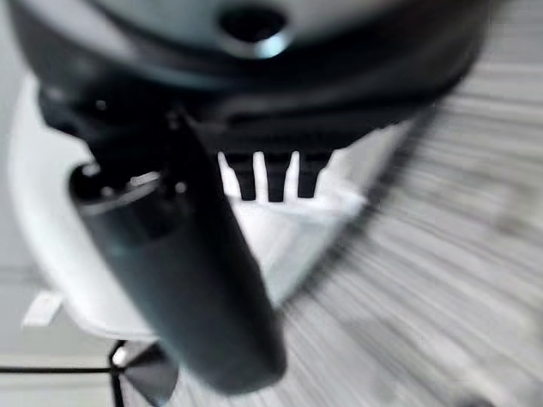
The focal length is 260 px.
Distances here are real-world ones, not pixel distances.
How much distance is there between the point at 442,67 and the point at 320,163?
0.066 metres

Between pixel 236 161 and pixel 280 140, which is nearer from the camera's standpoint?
pixel 280 140

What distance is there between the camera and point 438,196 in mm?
552

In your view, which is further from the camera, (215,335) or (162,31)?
(215,335)

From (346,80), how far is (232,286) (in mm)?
55

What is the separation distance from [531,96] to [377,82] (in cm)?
67.1

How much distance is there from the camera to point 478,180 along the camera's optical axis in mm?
513

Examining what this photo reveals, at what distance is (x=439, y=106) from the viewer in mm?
613

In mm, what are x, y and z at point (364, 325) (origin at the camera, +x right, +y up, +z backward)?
(203, -269, -562)

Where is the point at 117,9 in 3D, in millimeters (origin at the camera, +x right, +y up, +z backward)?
(-24, 30, -41)

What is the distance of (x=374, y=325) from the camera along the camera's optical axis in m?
0.549

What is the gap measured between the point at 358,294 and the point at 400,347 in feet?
0.418

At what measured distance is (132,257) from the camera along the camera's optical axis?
5.5cm

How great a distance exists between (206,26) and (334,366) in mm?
680

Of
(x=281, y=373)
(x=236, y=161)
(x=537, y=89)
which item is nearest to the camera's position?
(x=281, y=373)

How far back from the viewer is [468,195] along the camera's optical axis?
51.6 cm

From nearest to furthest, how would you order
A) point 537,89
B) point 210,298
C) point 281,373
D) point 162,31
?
point 162,31 < point 210,298 < point 281,373 < point 537,89

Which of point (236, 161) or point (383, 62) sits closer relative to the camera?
point (383, 62)

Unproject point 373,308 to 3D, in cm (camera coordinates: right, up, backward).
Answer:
(22.3, -23.1, -56.3)

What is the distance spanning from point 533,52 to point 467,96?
128mm

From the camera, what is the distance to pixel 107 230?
0.053 metres

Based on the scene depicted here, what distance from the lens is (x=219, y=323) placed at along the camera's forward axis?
0.068 m

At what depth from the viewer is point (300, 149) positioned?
0.080 metres
